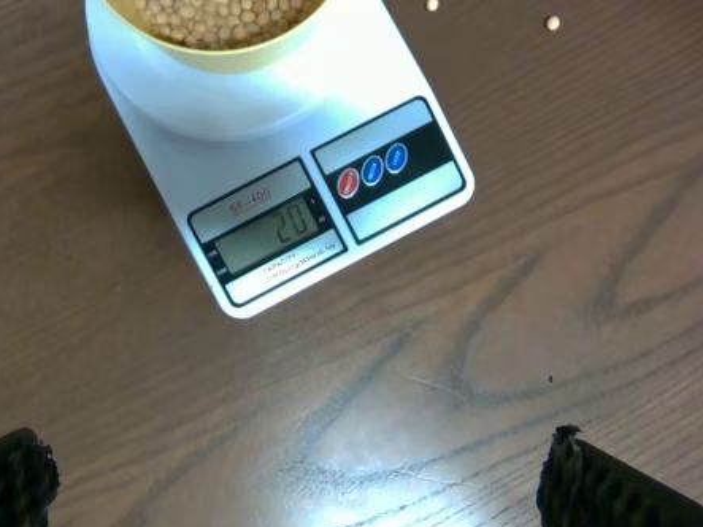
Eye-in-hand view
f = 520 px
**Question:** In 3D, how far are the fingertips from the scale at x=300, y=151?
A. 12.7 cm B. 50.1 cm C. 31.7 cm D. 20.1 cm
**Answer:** D.

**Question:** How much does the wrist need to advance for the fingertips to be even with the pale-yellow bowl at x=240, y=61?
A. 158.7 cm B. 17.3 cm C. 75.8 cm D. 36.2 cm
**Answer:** B.

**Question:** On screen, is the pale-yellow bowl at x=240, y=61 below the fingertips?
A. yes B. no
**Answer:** B.

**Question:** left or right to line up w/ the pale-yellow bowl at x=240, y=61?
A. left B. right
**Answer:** A.

